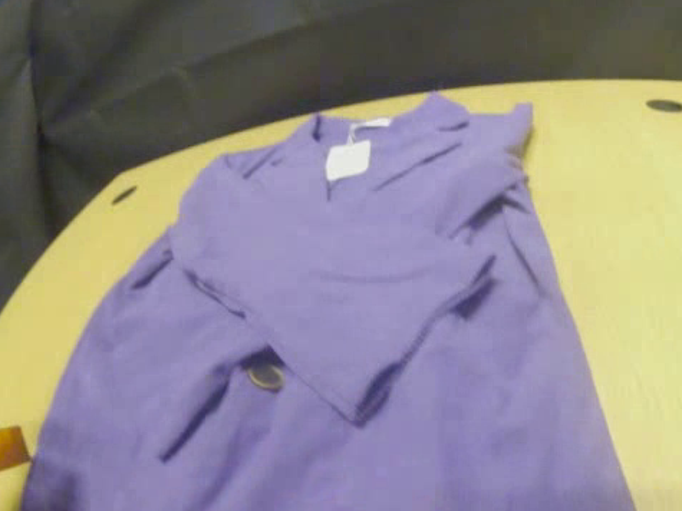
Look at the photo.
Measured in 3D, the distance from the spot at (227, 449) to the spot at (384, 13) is 680 mm.
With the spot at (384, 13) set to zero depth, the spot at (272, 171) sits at -110 mm.
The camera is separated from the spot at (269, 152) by 574 mm.
